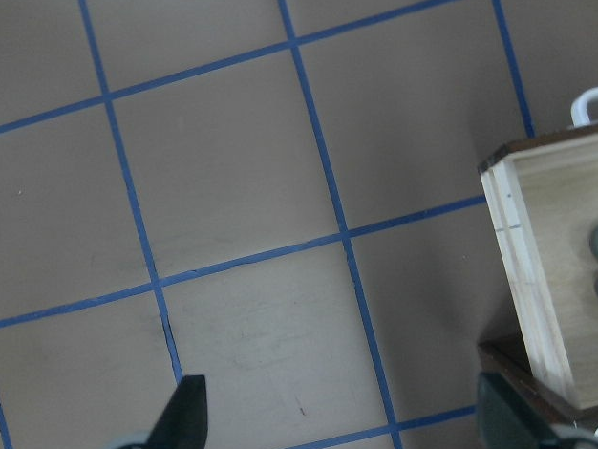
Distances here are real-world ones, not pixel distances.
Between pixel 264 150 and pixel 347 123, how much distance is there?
0.346 feet

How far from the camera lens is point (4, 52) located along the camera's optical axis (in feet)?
1.836

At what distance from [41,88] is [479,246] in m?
0.573

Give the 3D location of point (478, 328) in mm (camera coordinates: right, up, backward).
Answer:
(213, -123, -522)

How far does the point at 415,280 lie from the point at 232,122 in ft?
0.957

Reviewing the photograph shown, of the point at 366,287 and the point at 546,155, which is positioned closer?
the point at 546,155

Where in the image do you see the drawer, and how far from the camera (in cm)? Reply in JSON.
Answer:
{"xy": [531, 280], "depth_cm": 36.9}

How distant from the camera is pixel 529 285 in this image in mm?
376

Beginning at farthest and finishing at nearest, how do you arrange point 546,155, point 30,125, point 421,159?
point 30,125 > point 421,159 > point 546,155

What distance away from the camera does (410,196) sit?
52.6 centimetres

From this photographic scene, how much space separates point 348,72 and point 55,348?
50.0cm

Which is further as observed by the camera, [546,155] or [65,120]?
[65,120]

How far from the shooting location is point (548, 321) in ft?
1.166

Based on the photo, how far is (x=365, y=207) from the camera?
53.0 cm

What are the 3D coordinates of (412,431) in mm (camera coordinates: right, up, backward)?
(136, -249, -531)

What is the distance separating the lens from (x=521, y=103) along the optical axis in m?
0.515

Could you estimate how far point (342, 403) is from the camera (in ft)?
1.758

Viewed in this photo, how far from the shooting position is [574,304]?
0.397 metres
